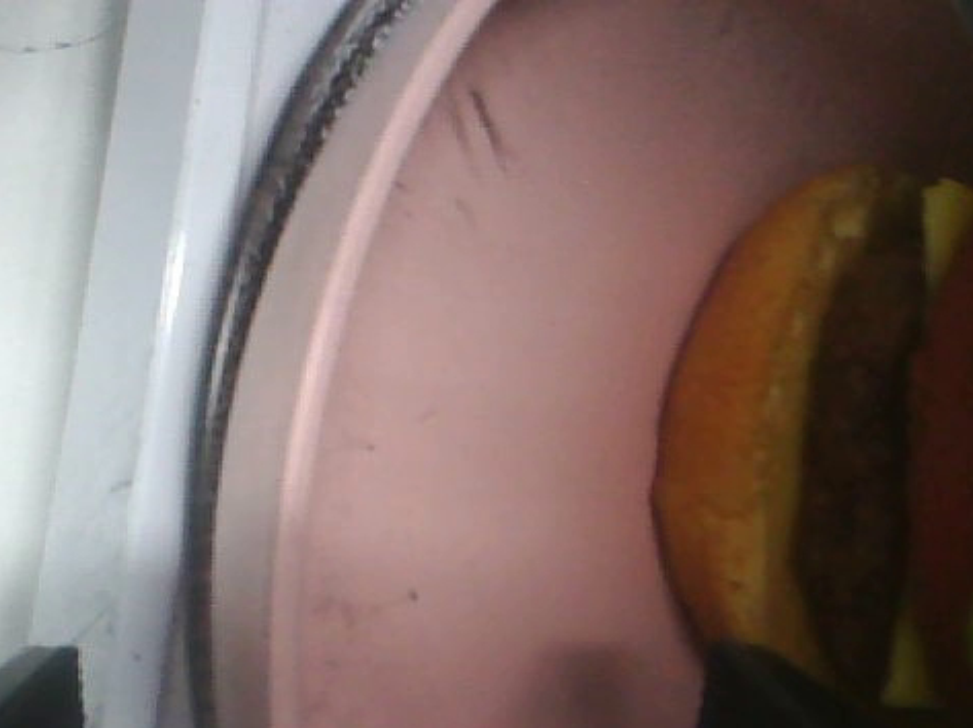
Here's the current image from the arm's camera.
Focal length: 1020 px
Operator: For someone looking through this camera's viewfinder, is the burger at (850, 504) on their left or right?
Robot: right
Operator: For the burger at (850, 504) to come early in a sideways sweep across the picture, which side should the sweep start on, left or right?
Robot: right
